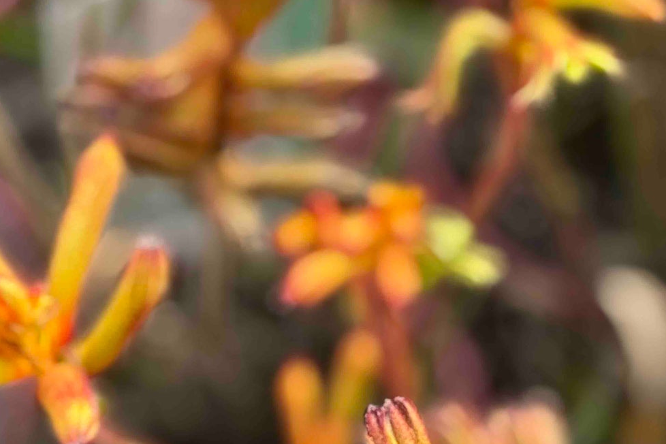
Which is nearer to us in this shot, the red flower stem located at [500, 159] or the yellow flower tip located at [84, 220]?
yellow flower tip

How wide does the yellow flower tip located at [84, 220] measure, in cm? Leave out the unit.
0.7

